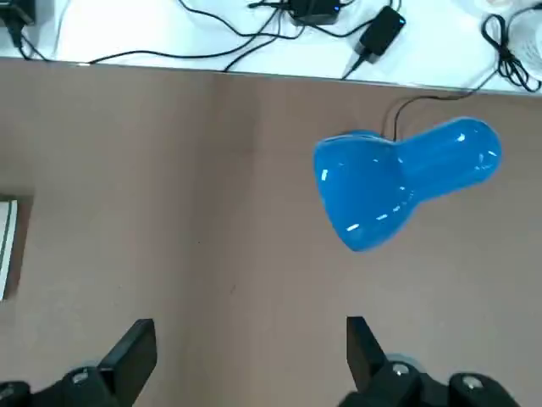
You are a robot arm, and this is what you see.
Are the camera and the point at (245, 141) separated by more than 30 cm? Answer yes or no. Yes.
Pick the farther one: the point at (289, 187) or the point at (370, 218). The point at (289, 187).
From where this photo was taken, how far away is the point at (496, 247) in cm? Roughly 57.9 cm.
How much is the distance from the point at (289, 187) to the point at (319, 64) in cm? Roughly 23.3 cm.
